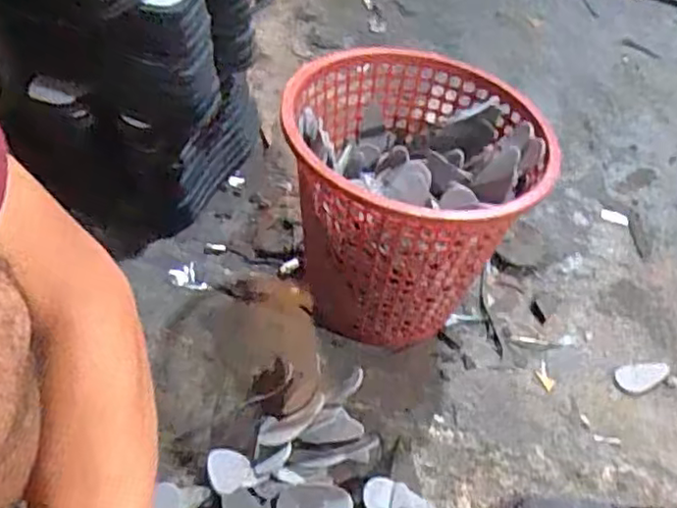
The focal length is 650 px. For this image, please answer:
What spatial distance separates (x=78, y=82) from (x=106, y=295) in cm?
39.9

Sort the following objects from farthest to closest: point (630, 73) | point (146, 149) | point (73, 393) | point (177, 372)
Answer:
point (630, 73) > point (146, 149) > point (177, 372) > point (73, 393)

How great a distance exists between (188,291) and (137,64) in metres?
0.242

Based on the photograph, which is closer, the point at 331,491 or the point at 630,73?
the point at 331,491

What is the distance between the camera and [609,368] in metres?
0.725

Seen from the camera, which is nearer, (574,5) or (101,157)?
(101,157)

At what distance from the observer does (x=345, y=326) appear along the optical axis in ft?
2.312

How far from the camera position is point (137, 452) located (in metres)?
0.372

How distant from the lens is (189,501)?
1.916 feet

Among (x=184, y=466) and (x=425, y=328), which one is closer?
(x=184, y=466)

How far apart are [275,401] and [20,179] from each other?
14.93 inches

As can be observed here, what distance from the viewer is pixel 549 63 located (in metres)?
1.001

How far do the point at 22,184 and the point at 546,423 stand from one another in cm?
53.0

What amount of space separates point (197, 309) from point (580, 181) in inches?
21.40

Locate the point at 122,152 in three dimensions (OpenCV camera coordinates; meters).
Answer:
(-0.237, -0.112, 0.750)

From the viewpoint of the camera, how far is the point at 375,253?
1.934 ft

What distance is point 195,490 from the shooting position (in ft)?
1.936

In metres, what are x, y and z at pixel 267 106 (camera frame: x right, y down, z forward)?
(-0.099, -0.213, 0.957)

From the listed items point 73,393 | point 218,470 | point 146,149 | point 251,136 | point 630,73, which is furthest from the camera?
point 630,73

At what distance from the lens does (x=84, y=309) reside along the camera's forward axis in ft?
1.204

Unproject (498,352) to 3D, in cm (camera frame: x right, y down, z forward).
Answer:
(18.8, 11.5, 74.0)

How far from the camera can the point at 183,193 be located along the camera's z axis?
77.8 centimetres

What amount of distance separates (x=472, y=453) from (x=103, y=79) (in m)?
0.526
